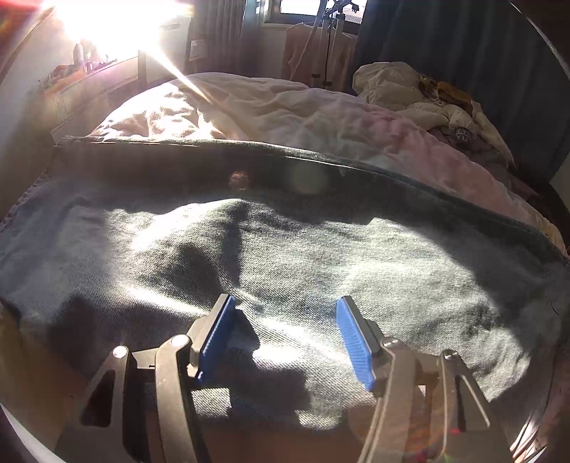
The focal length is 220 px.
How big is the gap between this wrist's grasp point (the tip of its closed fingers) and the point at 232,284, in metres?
0.032

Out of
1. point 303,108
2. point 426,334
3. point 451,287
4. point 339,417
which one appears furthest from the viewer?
point 303,108

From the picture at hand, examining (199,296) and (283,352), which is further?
(199,296)

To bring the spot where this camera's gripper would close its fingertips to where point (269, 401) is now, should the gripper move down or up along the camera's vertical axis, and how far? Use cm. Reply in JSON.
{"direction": "down", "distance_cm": 3.9}

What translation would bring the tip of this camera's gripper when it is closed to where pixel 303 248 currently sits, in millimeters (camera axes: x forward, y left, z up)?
(20, -13, 31)

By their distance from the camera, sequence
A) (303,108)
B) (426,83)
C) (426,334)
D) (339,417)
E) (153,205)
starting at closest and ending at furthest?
1. (339,417)
2. (426,334)
3. (153,205)
4. (303,108)
5. (426,83)

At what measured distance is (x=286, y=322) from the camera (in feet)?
0.372

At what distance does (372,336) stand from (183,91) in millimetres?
445

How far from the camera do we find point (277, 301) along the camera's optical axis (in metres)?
0.122

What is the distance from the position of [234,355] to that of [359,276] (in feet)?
0.299

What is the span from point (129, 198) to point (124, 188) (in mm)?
19

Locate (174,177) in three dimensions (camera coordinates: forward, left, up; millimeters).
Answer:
(175, 100, 60)

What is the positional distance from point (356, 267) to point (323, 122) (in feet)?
0.816

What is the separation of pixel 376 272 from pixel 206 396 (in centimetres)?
12.7

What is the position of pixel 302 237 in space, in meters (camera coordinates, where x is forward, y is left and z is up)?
(0.157, -0.013, 0.004)

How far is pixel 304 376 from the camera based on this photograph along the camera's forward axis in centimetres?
8.8

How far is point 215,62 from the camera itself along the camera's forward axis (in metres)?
1.041

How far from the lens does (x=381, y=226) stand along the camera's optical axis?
0.558 feet

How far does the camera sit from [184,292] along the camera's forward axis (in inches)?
4.64

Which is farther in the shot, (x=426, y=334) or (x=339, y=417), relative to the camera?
(x=426, y=334)

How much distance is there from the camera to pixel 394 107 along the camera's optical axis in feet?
2.202

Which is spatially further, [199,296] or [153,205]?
[153,205]

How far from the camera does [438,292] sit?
5.00 inches

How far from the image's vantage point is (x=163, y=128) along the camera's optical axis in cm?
24.2

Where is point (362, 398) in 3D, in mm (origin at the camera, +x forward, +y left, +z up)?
(82, -38, -76)

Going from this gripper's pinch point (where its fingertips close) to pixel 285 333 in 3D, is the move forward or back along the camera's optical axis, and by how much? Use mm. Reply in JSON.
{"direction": "back", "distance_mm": 24}
